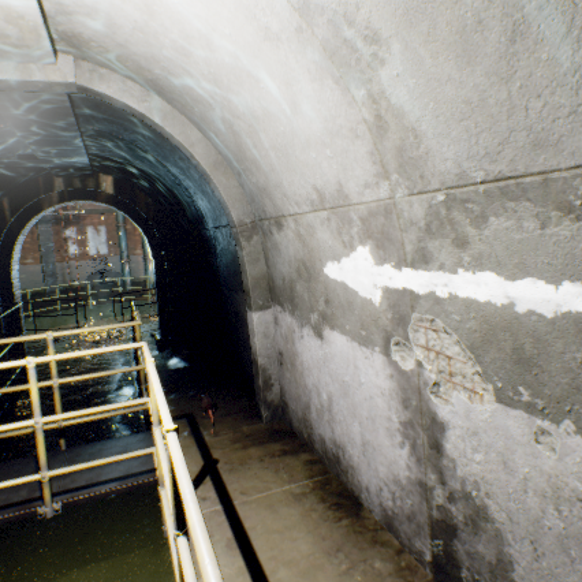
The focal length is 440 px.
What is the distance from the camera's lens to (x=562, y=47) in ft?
4.23

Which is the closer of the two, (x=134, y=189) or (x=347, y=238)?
(x=347, y=238)

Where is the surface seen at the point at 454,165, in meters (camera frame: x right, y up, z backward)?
(0.71, 0.55, -1.89)

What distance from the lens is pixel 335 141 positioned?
258 cm

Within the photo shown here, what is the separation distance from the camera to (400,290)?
254cm

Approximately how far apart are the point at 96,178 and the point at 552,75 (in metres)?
10.7

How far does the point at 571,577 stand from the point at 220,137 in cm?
386

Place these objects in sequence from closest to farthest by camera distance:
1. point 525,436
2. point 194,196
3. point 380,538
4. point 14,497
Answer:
point 525,436
point 380,538
point 14,497
point 194,196

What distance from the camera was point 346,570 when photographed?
9.20ft

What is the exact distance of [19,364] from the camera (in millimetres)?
3470

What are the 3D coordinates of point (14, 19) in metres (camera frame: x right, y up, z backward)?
(-1.97, 1.94, -2.96)

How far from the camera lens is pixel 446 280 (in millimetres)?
2169

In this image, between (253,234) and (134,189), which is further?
(134,189)

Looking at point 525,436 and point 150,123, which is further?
point 150,123

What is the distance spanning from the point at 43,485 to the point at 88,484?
43 centimetres

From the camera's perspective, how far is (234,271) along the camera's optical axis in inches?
241

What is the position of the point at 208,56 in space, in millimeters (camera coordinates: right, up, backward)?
(-578, 1638, -2948)

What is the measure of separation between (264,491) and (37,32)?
13.2 ft

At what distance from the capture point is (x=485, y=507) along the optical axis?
2207 mm

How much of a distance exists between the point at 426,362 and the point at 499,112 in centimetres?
135

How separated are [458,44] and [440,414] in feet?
5.86

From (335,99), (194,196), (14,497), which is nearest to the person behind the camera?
(335,99)

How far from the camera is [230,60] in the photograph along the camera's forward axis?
9.27ft
